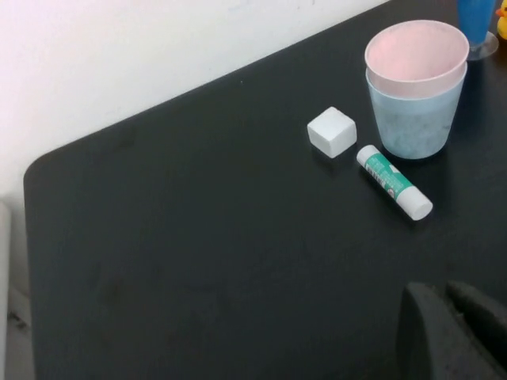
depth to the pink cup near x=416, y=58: 42.8 cm.
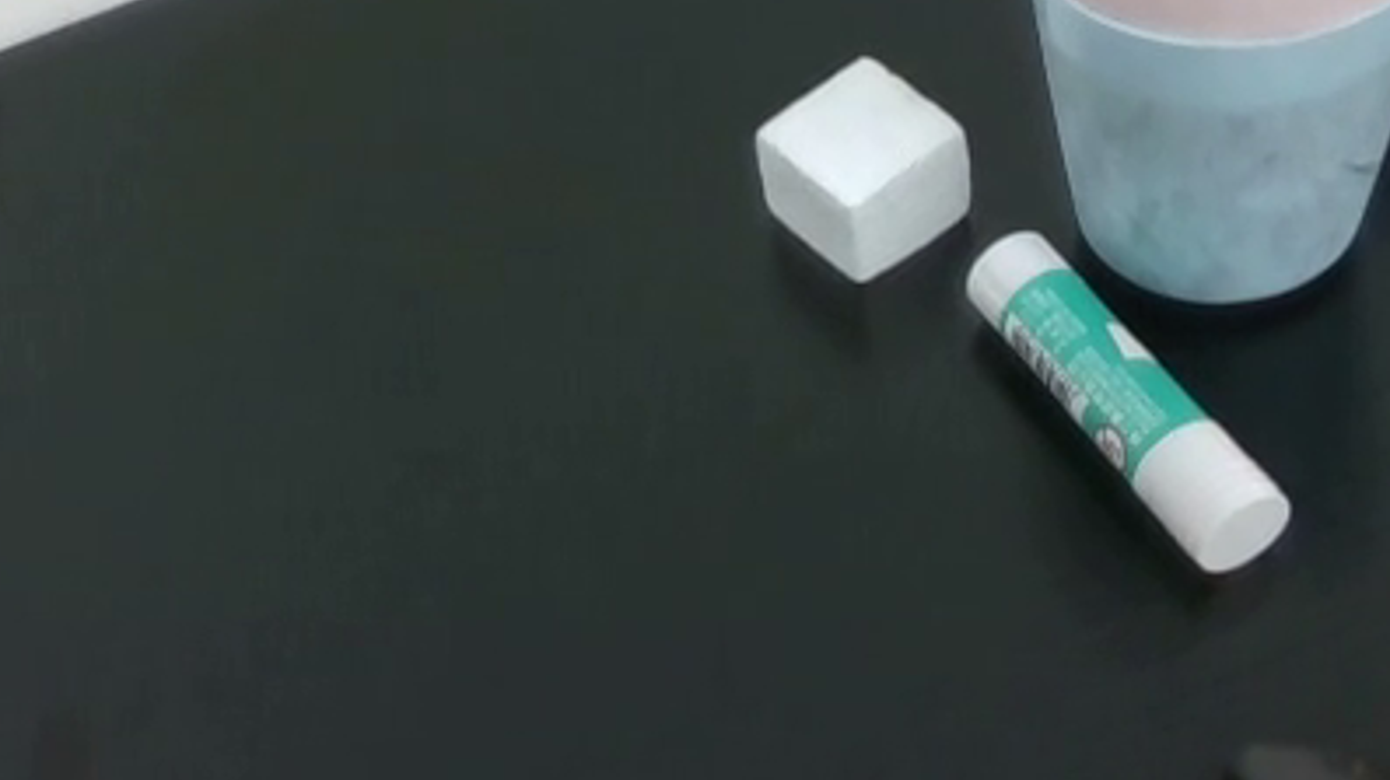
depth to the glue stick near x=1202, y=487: 41.2 cm.
